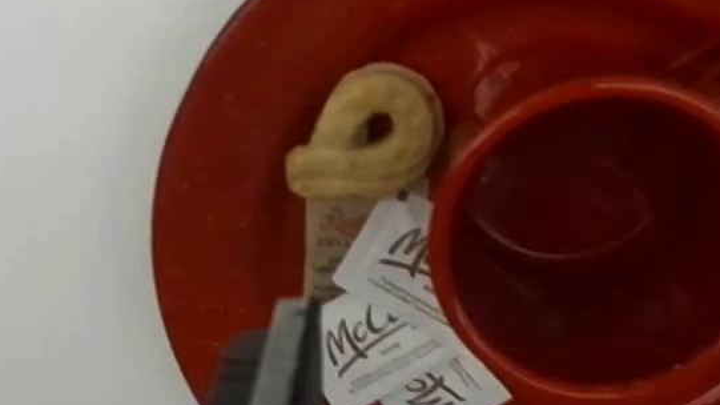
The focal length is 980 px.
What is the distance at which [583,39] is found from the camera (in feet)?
1.030

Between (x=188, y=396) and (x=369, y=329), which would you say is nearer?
(x=369, y=329)

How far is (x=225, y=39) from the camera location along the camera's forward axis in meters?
0.315

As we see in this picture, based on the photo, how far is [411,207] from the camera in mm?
327

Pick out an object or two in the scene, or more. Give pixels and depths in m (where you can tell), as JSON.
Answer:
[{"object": "ring-shaped biscuit", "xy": [374, 137]}, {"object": "cup", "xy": [614, 237], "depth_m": 0.331}]

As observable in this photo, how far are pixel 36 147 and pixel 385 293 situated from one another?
0.435ft

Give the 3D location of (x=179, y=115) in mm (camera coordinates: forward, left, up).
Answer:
(326, 59, 29)

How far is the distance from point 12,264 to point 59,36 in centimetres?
9.0

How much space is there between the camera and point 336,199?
0.329m

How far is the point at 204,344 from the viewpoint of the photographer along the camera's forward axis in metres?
0.358

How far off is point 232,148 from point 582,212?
120 mm

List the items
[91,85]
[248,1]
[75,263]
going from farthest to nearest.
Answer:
1. [75,263]
2. [91,85]
3. [248,1]

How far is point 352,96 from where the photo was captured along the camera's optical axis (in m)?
0.318

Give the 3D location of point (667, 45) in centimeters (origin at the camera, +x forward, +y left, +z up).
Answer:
(30.7, -9.7, 5.0)

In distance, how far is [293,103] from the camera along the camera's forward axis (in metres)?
0.325

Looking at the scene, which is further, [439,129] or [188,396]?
[188,396]

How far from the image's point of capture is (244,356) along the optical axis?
0.141m

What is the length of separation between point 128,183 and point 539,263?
0.147 m
